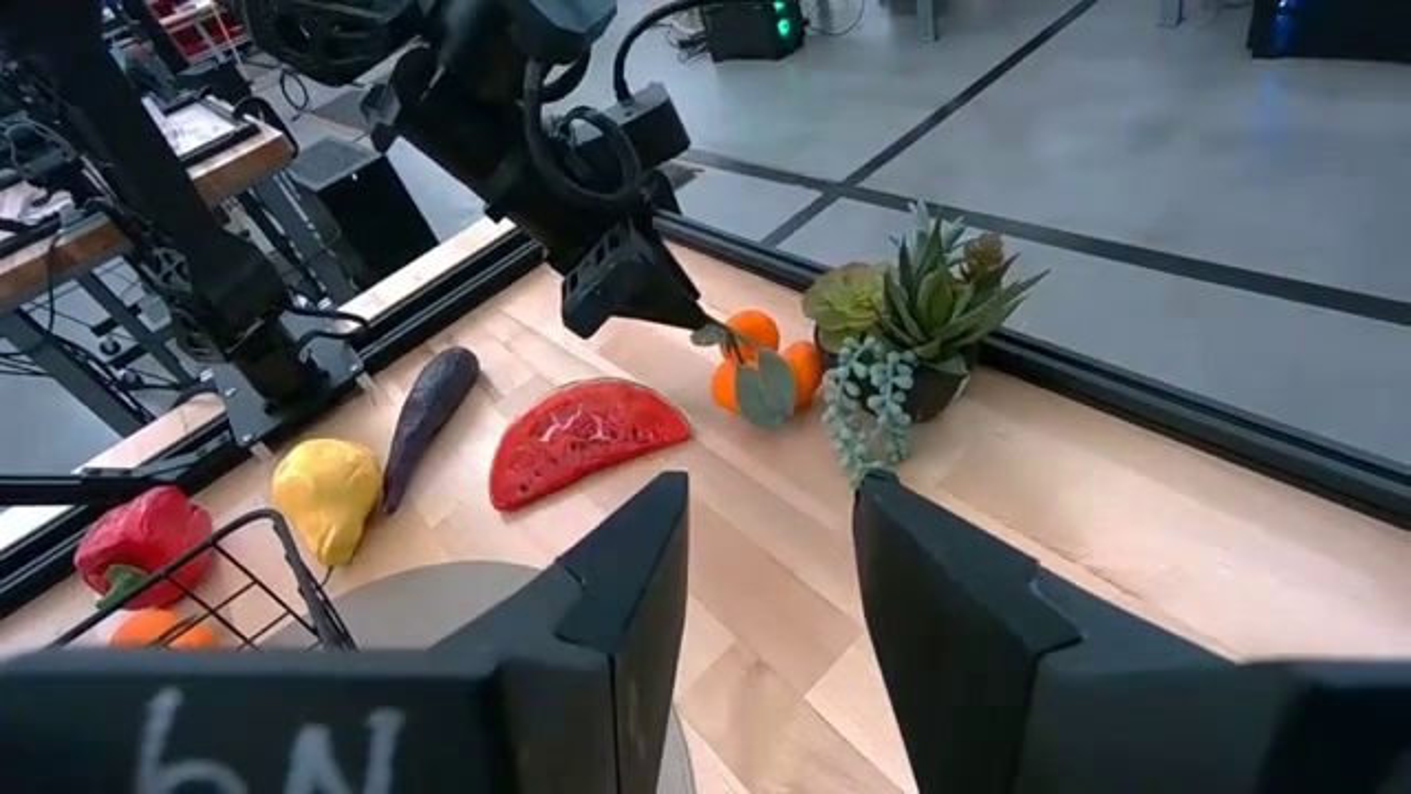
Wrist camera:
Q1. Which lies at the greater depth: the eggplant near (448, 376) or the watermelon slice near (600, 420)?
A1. the eggplant

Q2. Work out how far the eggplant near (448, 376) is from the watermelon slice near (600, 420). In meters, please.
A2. 0.192 meters

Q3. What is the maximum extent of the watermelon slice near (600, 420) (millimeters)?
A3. 133 millimeters

